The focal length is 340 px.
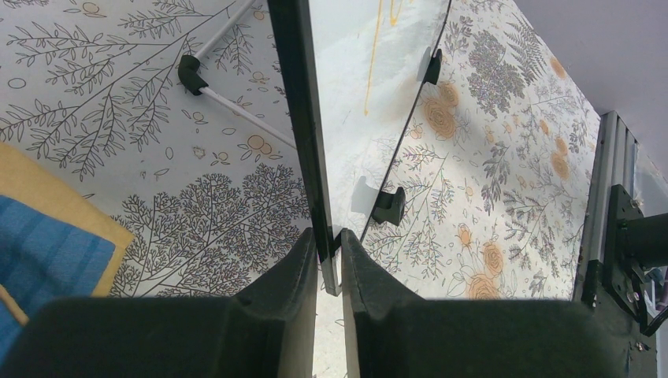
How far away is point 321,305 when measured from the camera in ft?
0.674

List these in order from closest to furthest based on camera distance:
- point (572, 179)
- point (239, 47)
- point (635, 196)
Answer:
1. point (239, 47)
2. point (572, 179)
3. point (635, 196)

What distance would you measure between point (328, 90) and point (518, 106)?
43.3 cm

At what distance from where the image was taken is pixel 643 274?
1.378ft

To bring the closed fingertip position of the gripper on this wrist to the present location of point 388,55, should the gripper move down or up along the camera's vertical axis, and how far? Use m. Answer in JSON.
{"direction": "up", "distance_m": 0.071}

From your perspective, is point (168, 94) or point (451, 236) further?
point (451, 236)

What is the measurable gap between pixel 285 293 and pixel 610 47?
72.8 cm

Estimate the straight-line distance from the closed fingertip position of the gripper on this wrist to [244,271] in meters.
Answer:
0.067

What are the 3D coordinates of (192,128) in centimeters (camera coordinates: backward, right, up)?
(-20.0, -8.5, 3.8)

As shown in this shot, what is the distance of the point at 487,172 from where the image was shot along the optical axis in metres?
0.345

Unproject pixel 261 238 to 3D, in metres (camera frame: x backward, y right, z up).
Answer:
(-0.200, -0.044, -0.027)

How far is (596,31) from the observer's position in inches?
22.02

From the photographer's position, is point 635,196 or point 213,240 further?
point 635,196

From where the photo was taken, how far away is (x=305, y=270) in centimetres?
9.5

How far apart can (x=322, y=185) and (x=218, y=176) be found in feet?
0.393

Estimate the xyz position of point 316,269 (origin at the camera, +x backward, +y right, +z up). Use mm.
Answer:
(-114, -7, -26)

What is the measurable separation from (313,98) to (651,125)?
31.41 inches

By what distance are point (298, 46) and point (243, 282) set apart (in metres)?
0.153

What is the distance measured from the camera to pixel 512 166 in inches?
14.73

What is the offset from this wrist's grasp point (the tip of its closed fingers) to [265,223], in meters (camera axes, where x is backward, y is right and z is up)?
(-0.055, -0.040, 0.000)

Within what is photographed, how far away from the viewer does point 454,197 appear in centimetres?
30.4

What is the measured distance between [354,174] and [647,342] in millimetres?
474

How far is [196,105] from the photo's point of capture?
206 mm

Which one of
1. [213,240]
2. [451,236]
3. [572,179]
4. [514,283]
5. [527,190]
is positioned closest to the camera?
[213,240]

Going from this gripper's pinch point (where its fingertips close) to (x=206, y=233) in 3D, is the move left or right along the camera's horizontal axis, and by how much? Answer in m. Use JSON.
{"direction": "left", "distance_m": 0.068}

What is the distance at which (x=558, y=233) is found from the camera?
1.243 feet

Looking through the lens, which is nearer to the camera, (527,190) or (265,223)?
(265,223)
